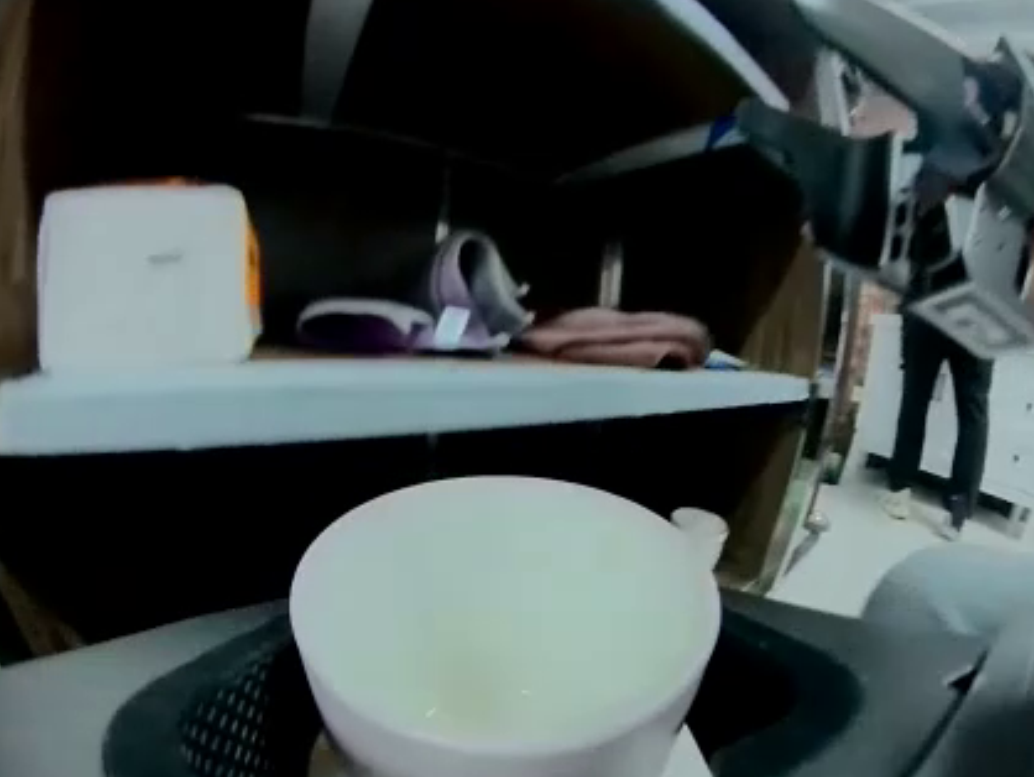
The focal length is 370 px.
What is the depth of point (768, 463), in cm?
47.0
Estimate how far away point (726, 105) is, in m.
0.297
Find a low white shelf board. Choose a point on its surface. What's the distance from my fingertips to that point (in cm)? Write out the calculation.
Where the fingertips would meet: at (530, 577), depth: about 11.0 cm
Low white shelf board: at (322, 397), depth: about 13.7 cm
Forward = object depth - fingertip depth = 13.7 - 11.0 = 2.7 cm
Right of the fingertips: about -7.9 cm
Down from the fingertips: about -5.7 cm
Distance = sqrt(forward^2 + right^2 + down^2) = sqrt(2.7^2 + (-7.9)^2 + (-5.7)^2) = 10.1 cm
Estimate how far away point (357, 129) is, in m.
0.438
